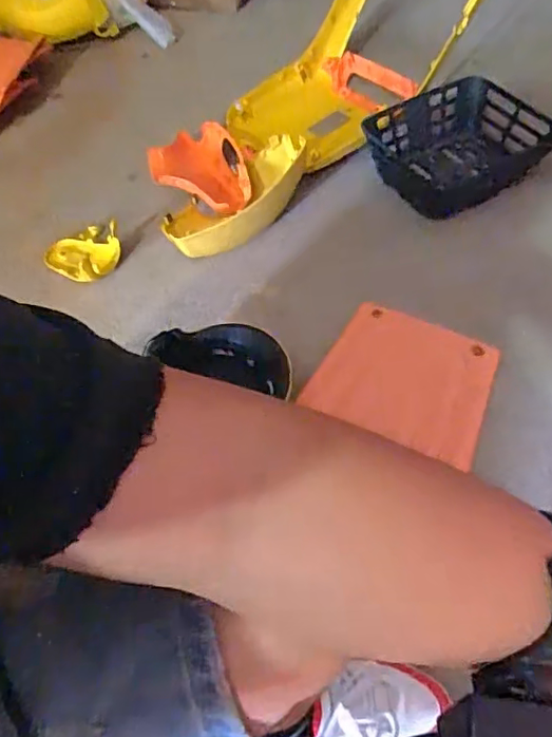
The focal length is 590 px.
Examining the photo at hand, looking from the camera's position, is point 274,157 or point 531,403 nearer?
point 531,403

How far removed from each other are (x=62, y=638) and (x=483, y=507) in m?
0.211

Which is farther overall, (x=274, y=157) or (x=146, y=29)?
(x=146, y=29)

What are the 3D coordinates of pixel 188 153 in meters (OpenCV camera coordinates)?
(-0.179, -0.442, 1.179)

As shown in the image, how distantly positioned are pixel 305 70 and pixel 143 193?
1.522ft

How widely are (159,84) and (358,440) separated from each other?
5.642 feet

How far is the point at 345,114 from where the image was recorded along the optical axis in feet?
4.273

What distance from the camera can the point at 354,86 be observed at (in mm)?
1346

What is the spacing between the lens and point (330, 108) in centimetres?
129.6

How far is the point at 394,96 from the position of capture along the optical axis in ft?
4.230

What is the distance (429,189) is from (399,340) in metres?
0.395

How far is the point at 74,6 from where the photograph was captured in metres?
1.396

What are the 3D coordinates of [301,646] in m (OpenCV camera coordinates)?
(0.011, 0.118, 0.265)

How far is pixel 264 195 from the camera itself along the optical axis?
1018 mm

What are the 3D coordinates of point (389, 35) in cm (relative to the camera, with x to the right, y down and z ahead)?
(32.2, -94.6, 161.7)

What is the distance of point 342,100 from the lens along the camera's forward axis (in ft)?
4.244

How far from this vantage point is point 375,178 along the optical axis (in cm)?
118.4

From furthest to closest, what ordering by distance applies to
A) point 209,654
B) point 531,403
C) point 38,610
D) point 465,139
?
point 465,139, point 531,403, point 38,610, point 209,654

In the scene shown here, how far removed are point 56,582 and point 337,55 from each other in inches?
53.47

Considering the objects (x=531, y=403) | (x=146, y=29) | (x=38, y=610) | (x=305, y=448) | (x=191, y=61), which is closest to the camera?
(x=305, y=448)

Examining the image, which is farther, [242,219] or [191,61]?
[191,61]

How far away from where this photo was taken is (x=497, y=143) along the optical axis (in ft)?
3.810

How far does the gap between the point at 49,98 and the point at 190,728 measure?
140.4cm
